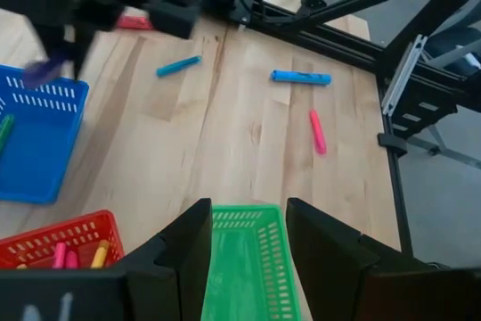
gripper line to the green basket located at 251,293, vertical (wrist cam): 206 mm down
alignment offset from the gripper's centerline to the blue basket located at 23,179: 244 mm to the left and 75 mm down
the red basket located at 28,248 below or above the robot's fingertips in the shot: below
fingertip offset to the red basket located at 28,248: 200 mm to the left, 116 mm down and 133 mm forward
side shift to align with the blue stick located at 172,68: 96 mm to the left
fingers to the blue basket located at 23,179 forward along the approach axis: 206 mm
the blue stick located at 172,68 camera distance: 459 mm
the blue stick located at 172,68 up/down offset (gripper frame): 41 mm up
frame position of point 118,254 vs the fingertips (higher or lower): lower
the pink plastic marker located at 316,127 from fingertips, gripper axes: 143 mm to the right, 55 mm down and 383 mm forward
